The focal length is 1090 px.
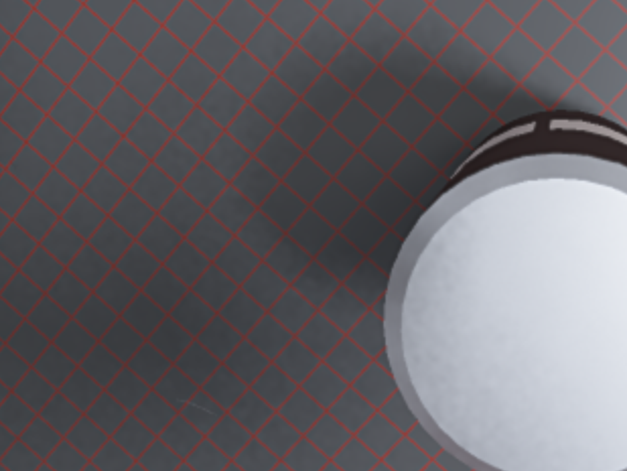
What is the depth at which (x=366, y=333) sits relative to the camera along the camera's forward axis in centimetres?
33.7

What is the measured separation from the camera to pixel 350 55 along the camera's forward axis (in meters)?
0.322

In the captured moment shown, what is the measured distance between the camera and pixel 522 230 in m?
0.198

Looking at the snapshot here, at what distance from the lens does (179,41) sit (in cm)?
33.3

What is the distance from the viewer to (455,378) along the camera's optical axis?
0.677 ft

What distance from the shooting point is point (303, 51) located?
0.325 metres

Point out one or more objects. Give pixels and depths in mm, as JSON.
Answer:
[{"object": "can", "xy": [561, 309], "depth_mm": 199}]

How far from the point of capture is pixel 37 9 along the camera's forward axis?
34.2 cm

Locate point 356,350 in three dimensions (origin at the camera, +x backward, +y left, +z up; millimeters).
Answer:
(-339, -13, -36)

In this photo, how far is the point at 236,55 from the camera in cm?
33.0
